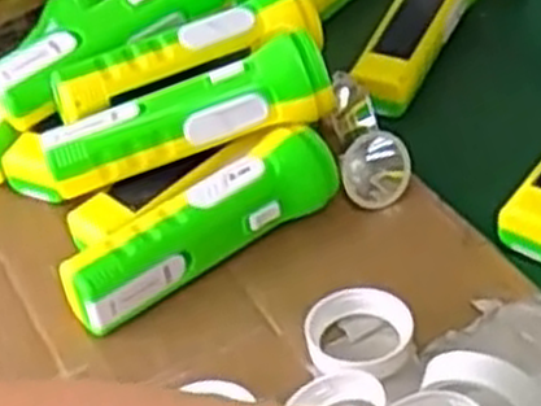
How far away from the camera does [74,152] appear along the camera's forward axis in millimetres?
559

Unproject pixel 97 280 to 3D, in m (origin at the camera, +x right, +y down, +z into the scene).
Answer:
(-0.086, 0.039, 0.514)

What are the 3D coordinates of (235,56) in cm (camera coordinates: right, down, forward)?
(-2.0, -8.2, 58.9)

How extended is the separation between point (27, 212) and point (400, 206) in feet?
0.712

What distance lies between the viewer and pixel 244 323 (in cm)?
54.0

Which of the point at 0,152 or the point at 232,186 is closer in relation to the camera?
the point at 232,186

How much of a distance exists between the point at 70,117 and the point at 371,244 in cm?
18.1

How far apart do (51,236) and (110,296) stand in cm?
8.2

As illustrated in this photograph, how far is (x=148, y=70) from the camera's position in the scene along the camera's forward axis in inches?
23.06

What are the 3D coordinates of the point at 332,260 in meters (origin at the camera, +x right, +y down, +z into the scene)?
(0.034, 0.031, 0.572)

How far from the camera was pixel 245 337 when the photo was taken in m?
0.531

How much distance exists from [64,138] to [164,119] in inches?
2.23

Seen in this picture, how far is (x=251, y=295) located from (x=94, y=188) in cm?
10.4

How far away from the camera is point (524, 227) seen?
0.558 m

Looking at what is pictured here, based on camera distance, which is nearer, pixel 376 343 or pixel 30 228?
pixel 376 343

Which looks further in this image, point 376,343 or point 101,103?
point 101,103

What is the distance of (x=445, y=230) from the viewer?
0.583 m

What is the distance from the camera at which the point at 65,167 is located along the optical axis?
1.832ft

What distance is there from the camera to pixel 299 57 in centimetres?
55.5

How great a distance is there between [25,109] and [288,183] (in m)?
0.162

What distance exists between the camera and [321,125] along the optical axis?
613mm
